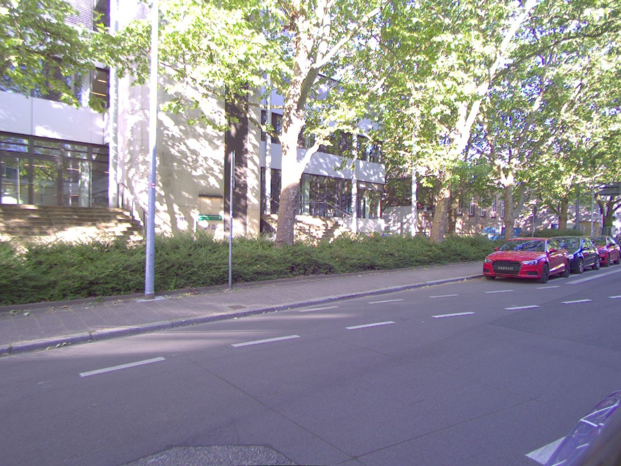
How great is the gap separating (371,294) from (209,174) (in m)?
10.9

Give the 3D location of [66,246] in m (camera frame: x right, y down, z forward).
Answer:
(-5.44, 0.29, 8.22)

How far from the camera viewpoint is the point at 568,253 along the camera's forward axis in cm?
1441

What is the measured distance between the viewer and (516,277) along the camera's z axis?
13.5m

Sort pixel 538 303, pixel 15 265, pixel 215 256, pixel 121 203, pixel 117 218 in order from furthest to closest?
1. pixel 121 203
2. pixel 117 218
3. pixel 215 256
4. pixel 538 303
5. pixel 15 265

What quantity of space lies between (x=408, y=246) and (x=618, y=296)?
716 cm

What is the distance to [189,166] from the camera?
55.9 feet

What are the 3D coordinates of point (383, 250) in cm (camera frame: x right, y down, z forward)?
(271, 62, 1469)

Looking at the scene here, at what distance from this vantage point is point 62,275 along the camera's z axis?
7.17m

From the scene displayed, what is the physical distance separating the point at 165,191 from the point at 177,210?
964mm

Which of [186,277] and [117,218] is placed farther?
[117,218]

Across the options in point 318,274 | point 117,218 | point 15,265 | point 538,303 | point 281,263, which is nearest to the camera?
point 15,265

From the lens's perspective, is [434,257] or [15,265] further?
[434,257]

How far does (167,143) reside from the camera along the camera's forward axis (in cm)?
1630

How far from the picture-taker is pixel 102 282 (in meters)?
7.45

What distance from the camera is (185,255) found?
9329mm

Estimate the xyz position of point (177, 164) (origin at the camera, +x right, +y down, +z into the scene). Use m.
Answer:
(-5.88, -2.93, 16.63)

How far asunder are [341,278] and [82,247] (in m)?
6.82

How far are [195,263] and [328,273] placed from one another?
4.32m

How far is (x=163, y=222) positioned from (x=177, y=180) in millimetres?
3677

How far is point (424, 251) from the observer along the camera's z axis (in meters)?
16.1

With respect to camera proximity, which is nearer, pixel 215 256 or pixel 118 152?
pixel 215 256

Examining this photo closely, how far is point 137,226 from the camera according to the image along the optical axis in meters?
14.6
